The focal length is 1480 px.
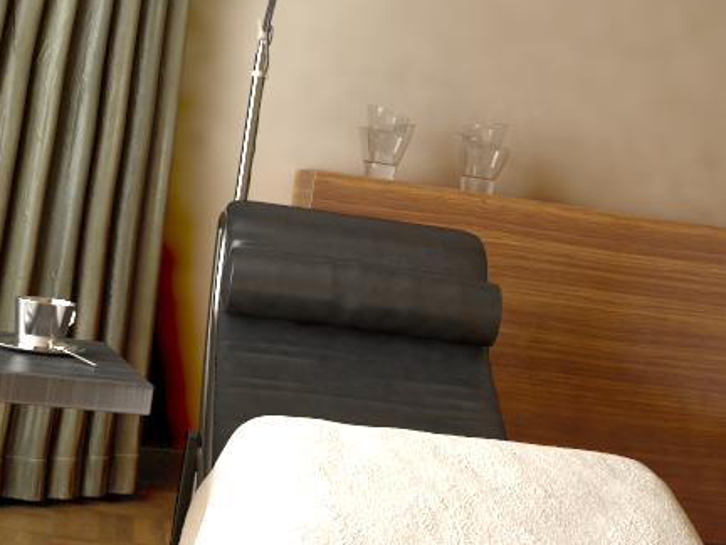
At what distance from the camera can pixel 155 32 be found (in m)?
3.78

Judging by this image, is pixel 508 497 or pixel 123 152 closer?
pixel 508 497

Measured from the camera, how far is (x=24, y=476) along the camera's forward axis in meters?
3.66

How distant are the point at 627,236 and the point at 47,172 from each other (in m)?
1.48

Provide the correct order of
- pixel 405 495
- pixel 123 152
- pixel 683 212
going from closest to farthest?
1. pixel 405 495
2. pixel 123 152
3. pixel 683 212

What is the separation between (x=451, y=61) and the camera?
422 cm

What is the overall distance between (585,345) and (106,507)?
127 cm

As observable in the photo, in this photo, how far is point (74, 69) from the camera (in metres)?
3.64

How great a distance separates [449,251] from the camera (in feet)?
10.5

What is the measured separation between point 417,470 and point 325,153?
2.26 meters

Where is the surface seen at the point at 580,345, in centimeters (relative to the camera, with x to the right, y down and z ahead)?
(56, 18, 387)

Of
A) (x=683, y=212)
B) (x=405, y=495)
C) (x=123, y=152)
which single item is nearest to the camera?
(x=405, y=495)

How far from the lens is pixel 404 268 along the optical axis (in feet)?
10.1

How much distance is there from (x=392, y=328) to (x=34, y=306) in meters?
0.87

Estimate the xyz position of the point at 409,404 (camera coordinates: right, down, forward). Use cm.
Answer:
(9, 25, 293)

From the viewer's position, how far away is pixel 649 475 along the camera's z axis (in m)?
2.13

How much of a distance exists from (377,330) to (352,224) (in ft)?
0.93

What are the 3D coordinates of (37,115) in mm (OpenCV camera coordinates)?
(-782, -378, 3572)

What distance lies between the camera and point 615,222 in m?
3.87

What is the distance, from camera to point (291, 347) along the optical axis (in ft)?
9.82

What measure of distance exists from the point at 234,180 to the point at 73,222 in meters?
0.62
